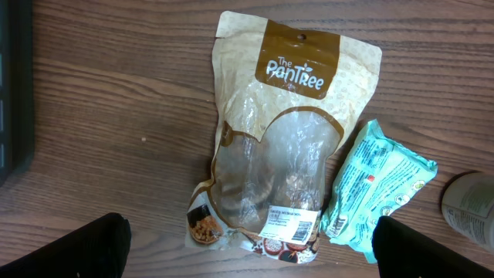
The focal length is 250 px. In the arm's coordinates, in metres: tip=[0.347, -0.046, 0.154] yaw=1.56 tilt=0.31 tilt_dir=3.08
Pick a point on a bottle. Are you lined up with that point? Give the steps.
Bottle: pixel (467, 205)
Where the gripper would land: (244, 158)
Offset right in the image ≈ 0.210 m
Offset up in the image ≈ -0.046 m
Image right, in the arm's axes = (cos(yaw), sin(yaw)) = (cos(1.56), sin(1.56)) = (0.011, 1.000)
Image up, in the arm's axes = (-sin(yaw), cos(yaw)) = (-1.000, 0.011)
Move = offset right · image right + offset up · image up = 0.210 · (0.011, 1.000) + (-0.046) · (-1.000, 0.011) = (0.048, 0.209) m
Target = tip + move = (0.347, -0.046) + (0.048, 0.209) = (0.395, 0.163) m
Distance to move = √(0.048² + 0.209²) = 0.214 m
Lined up (within 0.02 m)? 0.214 ≥ 0.02, so no
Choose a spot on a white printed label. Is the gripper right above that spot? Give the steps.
White printed label: pixel (289, 226)
Where the gripper would land: (244, 158)
Offset right in the image ≈ 0.042 m
Offset up in the image ≈ -0.065 m
Image right, in the arm's axes = (cos(yaw), sin(yaw)) = (cos(1.56), sin(1.56)) = (0.011, 1.000)
Image up, in the arm's axes = (-sin(yaw), cos(yaw)) = (-1.000, 0.011)
Move = offset right · image right + offset up · image up = 0.042 · (0.011, 1.000) + (-0.065) · (-1.000, 0.011) = (0.065, 0.041) m
Target = tip + move = (0.347, -0.046) + (0.065, 0.041) = (0.412, -0.005) m
Distance to move = √(0.065² + 0.041²) = 0.077 m
Lined up (within 0.02 m)? 0.077 ≥ 0.02, so no
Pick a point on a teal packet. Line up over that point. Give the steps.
Teal packet: pixel (384, 173)
Where the gripper would land: (244, 158)
Offset right in the image ≈ 0.127 m
Offset up in the image ≈ -0.015 m
Image right, in the arm's axes = (cos(yaw), sin(yaw)) = (cos(1.56), sin(1.56)) = (0.011, 1.000)
Image up, in the arm's axes = (-sin(yaw), cos(yaw)) = (-1.000, 0.011)
Move = offset right · image right + offset up · image up = 0.127 · (0.011, 1.000) + (-0.015) · (-1.000, 0.011) = (0.016, 0.127) m
Target = tip + move = (0.347, -0.046) + (0.016, 0.127) = (0.363, 0.081) m
Distance to move = √(0.016² + 0.127²) = 0.128 m
Lined up before moving (within 0.02 m)? 0.128 ≥ 0.02, so no
